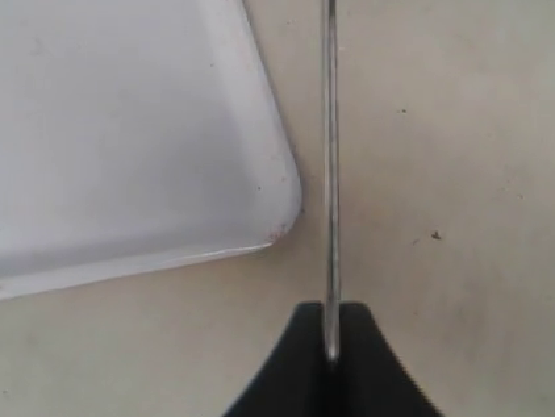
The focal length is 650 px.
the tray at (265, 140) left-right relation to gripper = left
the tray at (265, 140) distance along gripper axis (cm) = 18
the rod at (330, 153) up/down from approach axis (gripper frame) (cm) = 3 down
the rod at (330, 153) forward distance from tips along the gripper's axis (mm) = 193
